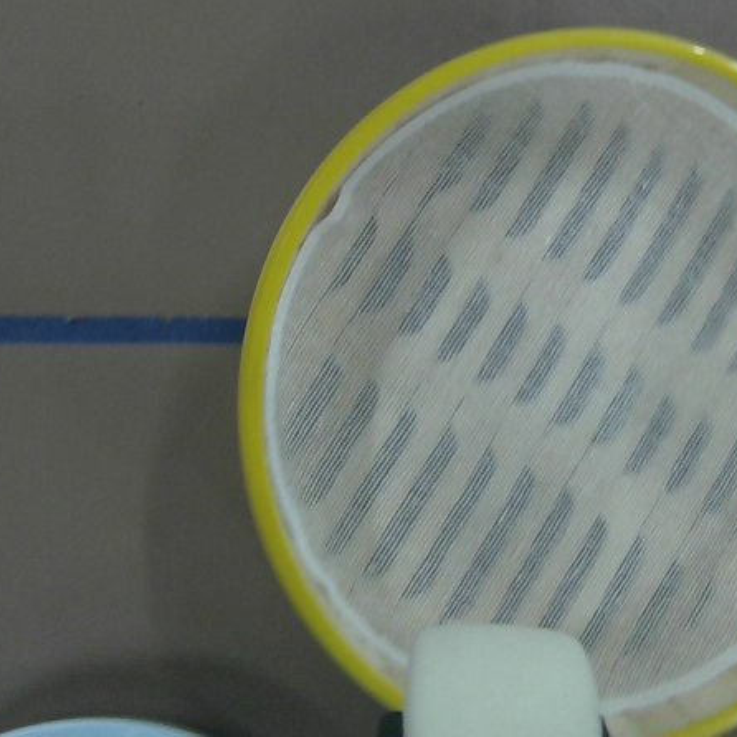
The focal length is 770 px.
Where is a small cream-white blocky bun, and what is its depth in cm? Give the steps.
Position in the image: (483, 679)
Opposite edges: (408, 680), (594, 680)
Apparent span = 594 - 408 = 186 px
Real span ~ 3.1 cm
Depth = focal length * real span / apparent span = 770 * 3.1 / 186 = 12.8 cm
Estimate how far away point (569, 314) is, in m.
0.27
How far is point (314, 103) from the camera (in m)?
0.29
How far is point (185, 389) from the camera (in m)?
0.28
